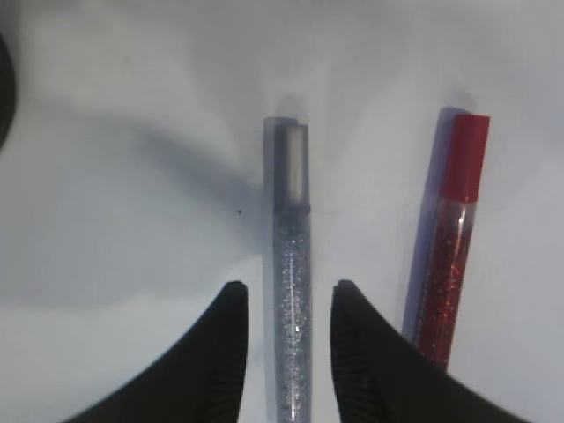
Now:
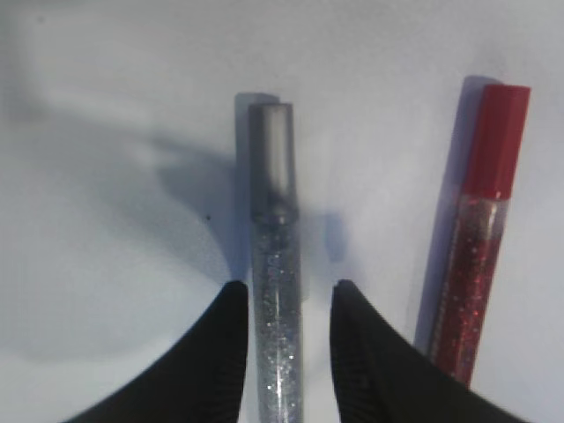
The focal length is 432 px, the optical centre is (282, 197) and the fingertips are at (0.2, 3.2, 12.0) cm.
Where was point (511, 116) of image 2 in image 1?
[475, 138]
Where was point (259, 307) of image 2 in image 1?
[277, 282]
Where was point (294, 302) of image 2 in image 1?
[306, 279]
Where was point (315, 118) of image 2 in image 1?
[324, 137]
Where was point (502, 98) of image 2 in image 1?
[469, 124]
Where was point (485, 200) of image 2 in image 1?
[457, 203]
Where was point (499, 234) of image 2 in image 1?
[469, 230]
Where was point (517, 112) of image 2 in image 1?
[481, 135]
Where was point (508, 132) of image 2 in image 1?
[473, 150]
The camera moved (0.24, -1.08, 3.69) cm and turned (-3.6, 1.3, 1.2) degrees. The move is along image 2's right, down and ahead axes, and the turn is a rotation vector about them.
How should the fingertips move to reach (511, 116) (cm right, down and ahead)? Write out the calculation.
Match in image 1: (475, 138)
Lens distortion: small
Without the rotation = (475, 138) rotated by (3.6, -1.3, -1.2) degrees = (464, 107)
Parallax in x = 464 - 511 = -47 px
Pixels from centre = 464 - 282 = 182 px
Depth = (focal length · move right - pixels from centre · move ahead) / parallax = (432 · 0.24 - 182 · 3.69) / (-47) = (103.68 - 671.58) / (-47) = -567.9 / (-47) = 12.1 cm
Right of the camera = (x - centre x) · depth / focal length = (511 - 282) · 12.1 / 432 = 6.4 cm
Down from the camera = (y - centre y) · depth / focal length = (116 - 197) · 12.1 / 432 = -2.3 cm
Offset = (right, down, depth) - fingertips = (6.4, -2.3, 12.1) - (0.2, 3.2, 12.0) = (6.2, -5.5, 0.1) cm
Would the fingertips close on that exact spot? no
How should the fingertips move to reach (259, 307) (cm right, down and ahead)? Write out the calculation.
Match in image 1: (277, 282)
Lens distortion: small
Without the rotation = (277, 282) rotated by (3.6, -1.3, -1.2) degrees = (269, 254)
Parallax in y = 254 - 307 = -53 px
Pixels from centre = 254 - 197 = 57 px
Depth = (focal length · move down - pixels from centre · move ahead) / parallax = (432 · (-1.08) - 57 · 3.69) / (-53) = (-466.56 - 210.33) / (-53) = -676.89 / (-53) = 12.8 cm
Right of the camera = (x - centre x) · depth / focal length = (259 - 282) · 12.8 / 432 = -0.7 cm
Down from the camera = (y - centre y) · depth / focal length = (307 - 197) · 12.8 / 432 = 3.3 cm
Offset = (right, down, depth) - fingertips = (-0.7, 3.3, 12.8) - (0.2, 3.2, 12.0) = (-0.9, 0.1, 0.8) cm
Would the fingertips close on that exact spot? maybe
